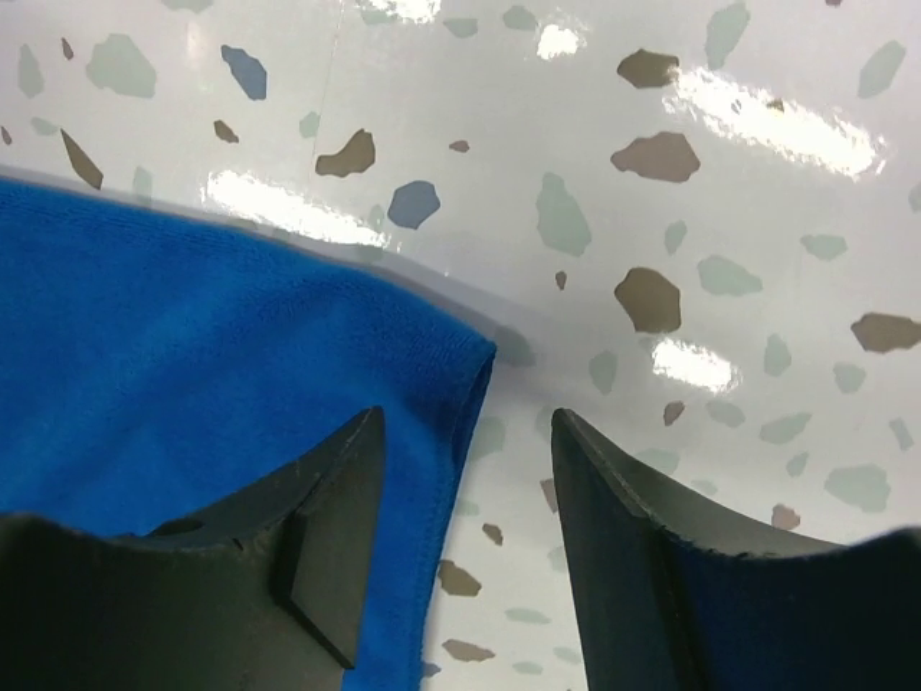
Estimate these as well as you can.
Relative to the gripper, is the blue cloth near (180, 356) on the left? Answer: yep
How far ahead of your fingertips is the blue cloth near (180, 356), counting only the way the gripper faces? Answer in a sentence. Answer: Depth-wise, along the approach, the blue cloth near (180, 356) lies in front of the fingers by 3.7 cm.
